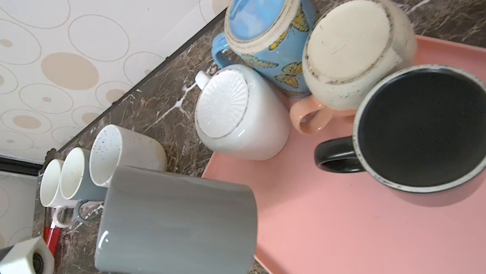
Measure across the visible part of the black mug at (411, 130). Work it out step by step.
Physical span ≈ 7.9 cm
Edge pixels: (396, 189), (429, 64)
Span in pixels = √((429 - 396)² + (189 - 64)²) = 129 px
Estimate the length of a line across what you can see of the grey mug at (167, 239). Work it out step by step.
Physical span ≈ 11.0 cm
Edge pixels: (100, 228), (253, 255)
Span in pixels = √((253 - 100)² + (255 - 228)²) = 155 px
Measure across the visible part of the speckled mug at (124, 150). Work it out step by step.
Physical span ≈ 11.3 cm
Edge pixels: (89, 160), (157, 141)
Span in pixels = √((157 - 89)² + (160 - 141)²) = 71 px
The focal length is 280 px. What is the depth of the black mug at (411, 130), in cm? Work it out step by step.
Distance from the camera = focal length × physical span / span in pixels = 280 × 7.9 / 129 = 17.1 cm
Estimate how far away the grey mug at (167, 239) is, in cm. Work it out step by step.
Distance from the camera = focal length × physical span / span in pixels = 280 × 11.0 / 155 = 19.9 cm
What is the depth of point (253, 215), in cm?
21.5
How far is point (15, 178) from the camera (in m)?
0.850
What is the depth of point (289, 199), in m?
0.326
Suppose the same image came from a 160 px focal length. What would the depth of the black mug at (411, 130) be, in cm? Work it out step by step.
Distance from the camera = focal length × physical span / span in pixels = 160 × 7.9 / 129 = 9.8 cm
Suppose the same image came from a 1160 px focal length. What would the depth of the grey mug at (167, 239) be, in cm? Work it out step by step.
Distance from the camera = focal length × physical span / span in pixels = 1160 × 11.0 / 155 = 82.3 cm
